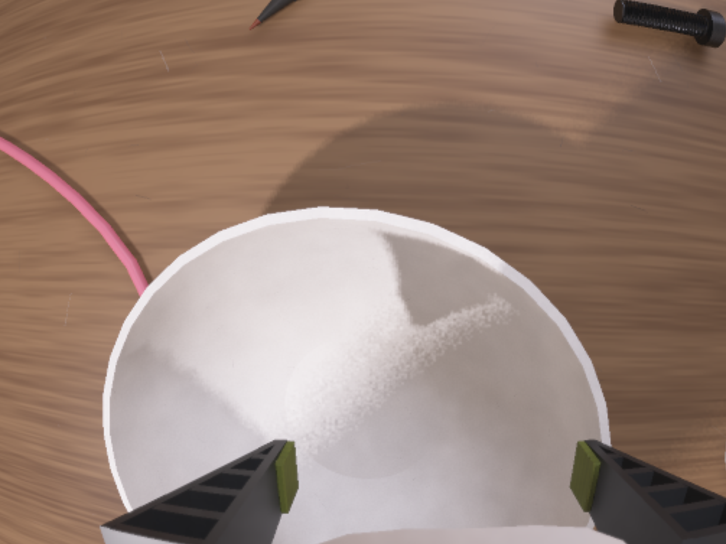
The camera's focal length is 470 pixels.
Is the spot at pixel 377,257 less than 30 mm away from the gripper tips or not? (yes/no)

no

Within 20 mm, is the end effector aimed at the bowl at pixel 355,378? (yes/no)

no

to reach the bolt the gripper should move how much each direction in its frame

109 mm right, 170 mm up and 53 mm forward, gripper frame.

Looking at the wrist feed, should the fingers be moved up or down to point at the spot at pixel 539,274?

In the picture, up.

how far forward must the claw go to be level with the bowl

It's 71 mm.

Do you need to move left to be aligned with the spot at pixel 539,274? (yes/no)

no

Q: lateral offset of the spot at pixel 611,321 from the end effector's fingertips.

84 mm right to line up with the spot at pixel 611,321.

